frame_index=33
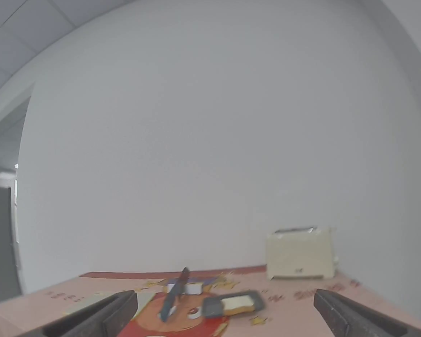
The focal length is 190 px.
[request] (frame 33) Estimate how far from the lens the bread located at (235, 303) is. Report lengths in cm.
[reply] 37
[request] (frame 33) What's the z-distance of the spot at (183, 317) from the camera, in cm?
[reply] 37
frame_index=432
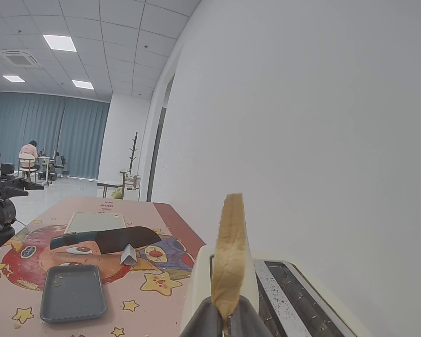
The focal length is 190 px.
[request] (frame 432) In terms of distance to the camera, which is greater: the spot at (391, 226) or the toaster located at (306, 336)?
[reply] spot at (391, 226)
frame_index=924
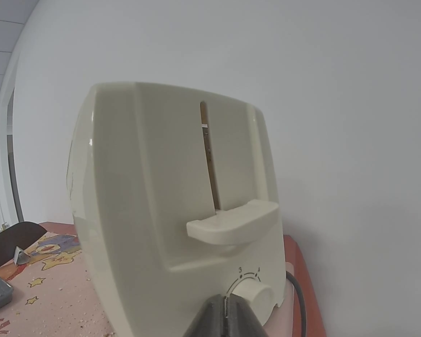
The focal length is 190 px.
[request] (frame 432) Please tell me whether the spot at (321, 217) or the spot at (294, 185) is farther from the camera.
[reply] spot at (294, 185)
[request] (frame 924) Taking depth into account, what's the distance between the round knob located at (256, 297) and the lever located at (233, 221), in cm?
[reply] 5
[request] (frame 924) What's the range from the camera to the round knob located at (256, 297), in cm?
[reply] 8
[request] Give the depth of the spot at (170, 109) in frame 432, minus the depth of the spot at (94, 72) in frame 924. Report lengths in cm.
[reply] 124
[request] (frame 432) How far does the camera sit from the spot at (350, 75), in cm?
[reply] 25
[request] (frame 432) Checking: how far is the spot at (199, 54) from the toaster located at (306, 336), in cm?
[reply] 143
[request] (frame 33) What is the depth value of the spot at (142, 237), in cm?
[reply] 86
